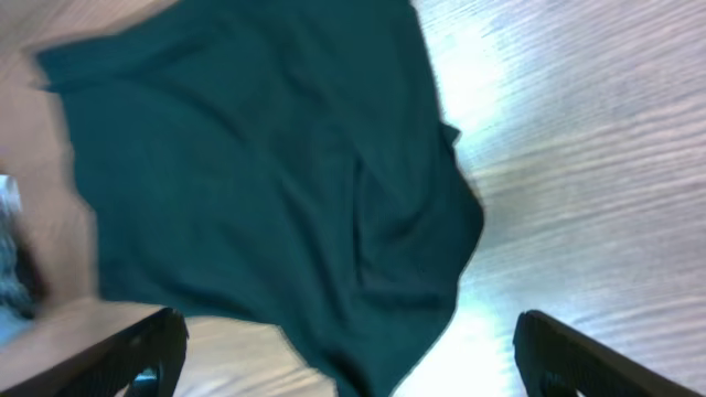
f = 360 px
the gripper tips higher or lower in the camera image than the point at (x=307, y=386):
Higher.
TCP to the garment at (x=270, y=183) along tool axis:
0.298 m.
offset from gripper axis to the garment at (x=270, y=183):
0.090 m to the left and 0.082 m down.
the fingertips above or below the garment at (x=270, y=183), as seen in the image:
Below.
